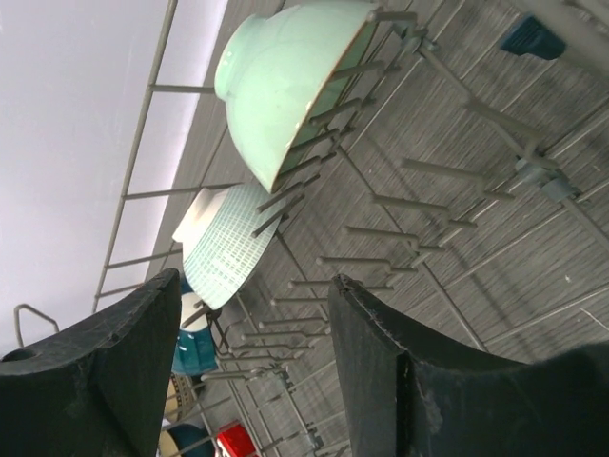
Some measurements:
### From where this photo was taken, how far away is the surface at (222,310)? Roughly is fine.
56 cm

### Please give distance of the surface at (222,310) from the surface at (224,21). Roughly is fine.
36 cm

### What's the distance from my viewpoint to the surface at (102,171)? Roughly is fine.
56 cm

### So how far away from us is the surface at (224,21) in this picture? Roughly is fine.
46 cm

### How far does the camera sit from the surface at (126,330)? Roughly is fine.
9 cm

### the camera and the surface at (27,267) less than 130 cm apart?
yes

